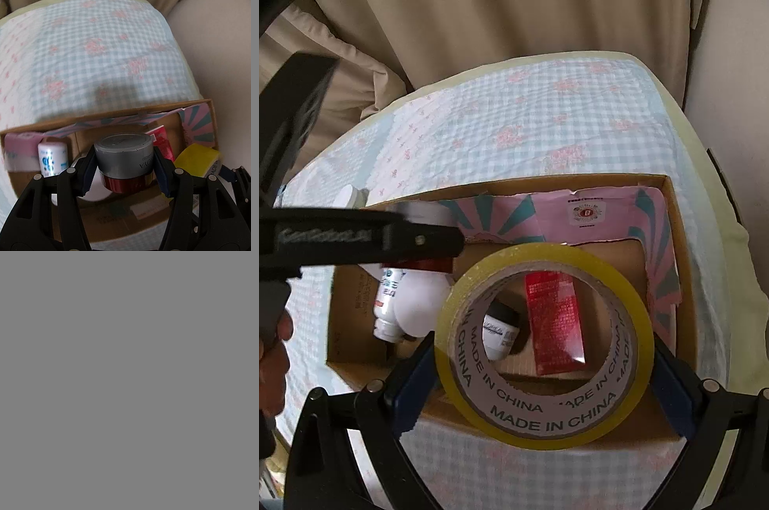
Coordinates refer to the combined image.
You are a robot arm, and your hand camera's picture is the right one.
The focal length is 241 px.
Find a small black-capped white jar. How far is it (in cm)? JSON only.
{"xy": [500, 333], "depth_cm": 18.3}
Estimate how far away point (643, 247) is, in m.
0.207
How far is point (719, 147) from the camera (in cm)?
38.5
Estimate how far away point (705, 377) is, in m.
0.163
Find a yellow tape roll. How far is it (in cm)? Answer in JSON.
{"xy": [541, 424], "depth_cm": 9.6}
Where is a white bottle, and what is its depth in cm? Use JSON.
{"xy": [388, 306], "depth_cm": 21.1}
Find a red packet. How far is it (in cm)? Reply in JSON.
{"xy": [557, 321], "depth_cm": 17.7}
